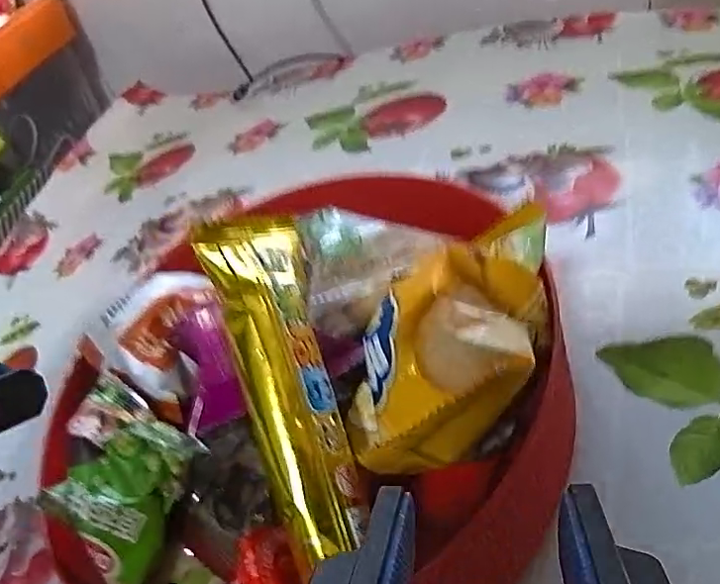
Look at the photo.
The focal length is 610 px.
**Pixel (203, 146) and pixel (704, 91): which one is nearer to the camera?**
The nearer one is pixel (704, 91).

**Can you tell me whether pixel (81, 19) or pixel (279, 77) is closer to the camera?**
I'd say pixel (279, 77).

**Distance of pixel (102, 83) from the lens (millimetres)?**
786mm from the camera.

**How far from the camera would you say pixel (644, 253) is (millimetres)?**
255mm or so.

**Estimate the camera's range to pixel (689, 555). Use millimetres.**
I'd estimate 156mm.

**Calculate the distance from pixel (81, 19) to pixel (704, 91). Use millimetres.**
The distance is about 759mm.

